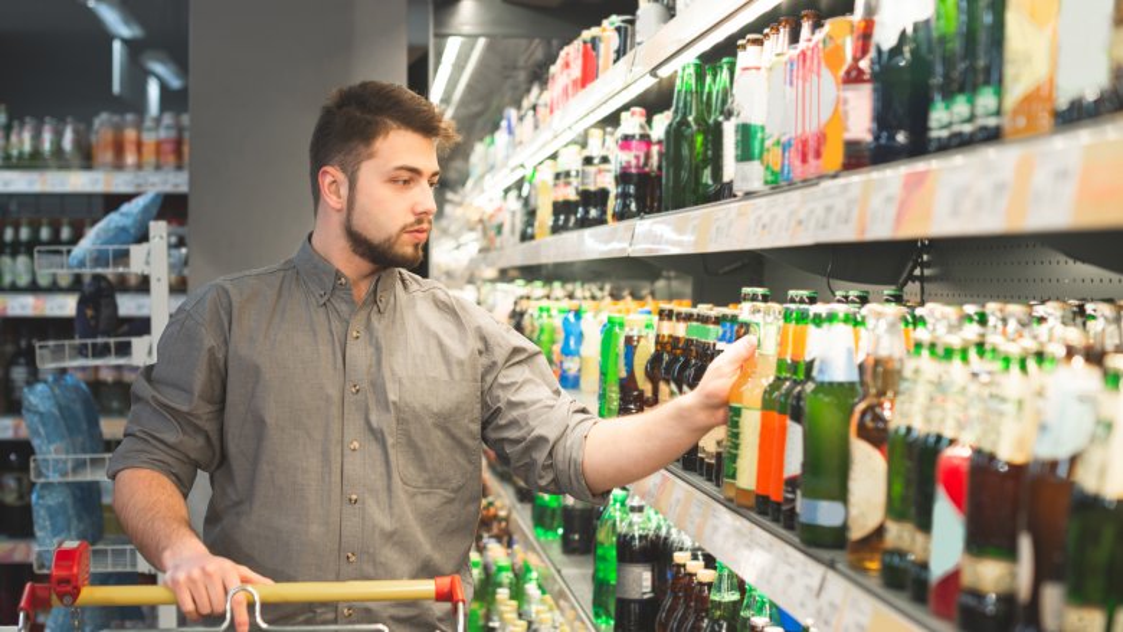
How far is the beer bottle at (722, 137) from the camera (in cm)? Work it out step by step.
Edge pixels: (721, 59), (718, 200)
True span ≈ 29.5 cm
Span in the image = √((721 - 718)² + (200 - 59)²) = 141 px
Focal length ≈ 1220 px
Depth = focal length × true span / span in the image = 1220 × 29.5 / 141 = 255.2 cm
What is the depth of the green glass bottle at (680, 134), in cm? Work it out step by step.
Edge pixels: (689, 62), (679, 209)
True span ≈ 34.0 cm
Span in the image = √((689 - 679)² + (209 - 62)²) = 147 px
Depth = focal length × true span / span in the image = 1220 × 34.0 / 147 = 282.2 cm
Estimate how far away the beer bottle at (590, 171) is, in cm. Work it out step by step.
Edge pixels: (595, 127), (591, 226)
True span ≈ 30.8 cm
Span in the image = √((595 - 591)² + (226 - 127)²) = 99 px
Depth = focal length × true span / span in the image = 1220 × 30.8 / 99 = 379.6 cm
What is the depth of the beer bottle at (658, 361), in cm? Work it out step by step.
Edge pixels: (661, 308), (656, 405)
True span ≈ 22.6 cm
Span in the image = √((661 - 656)² + (405 - 308)²) = 97 px
Depth = focal length × true span / span in the image = 1220 × 22.6 / 97 = 284.2 cm
